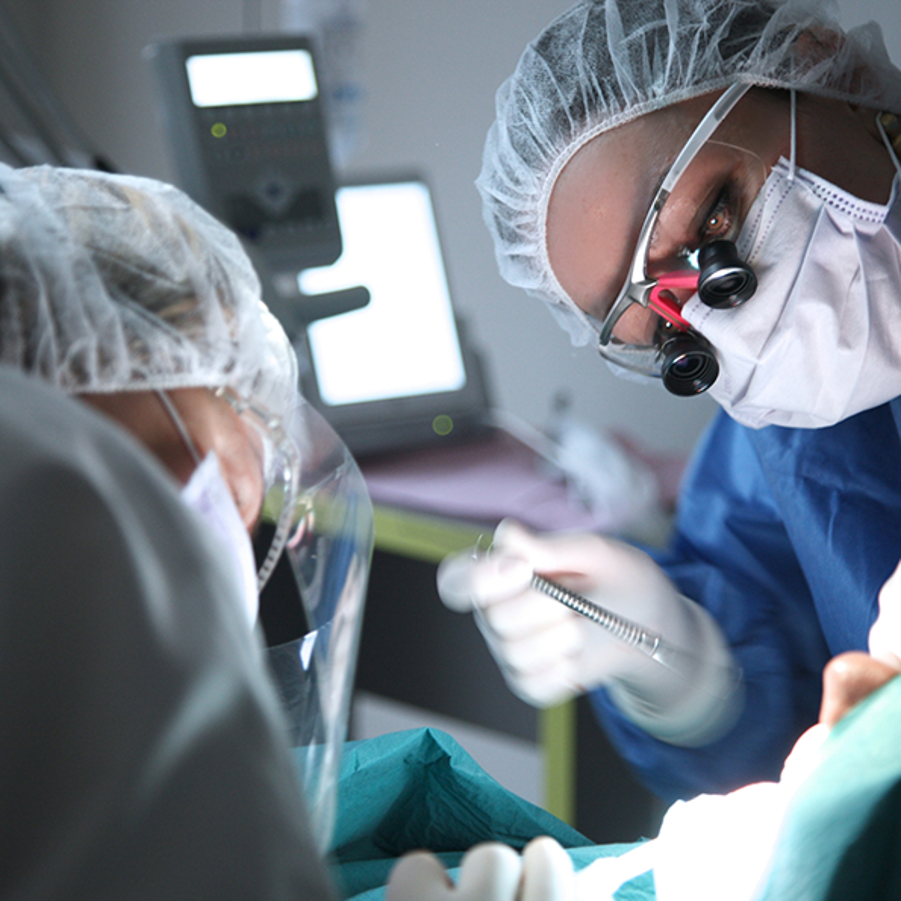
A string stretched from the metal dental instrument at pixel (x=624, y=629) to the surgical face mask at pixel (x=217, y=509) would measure 30 cm.
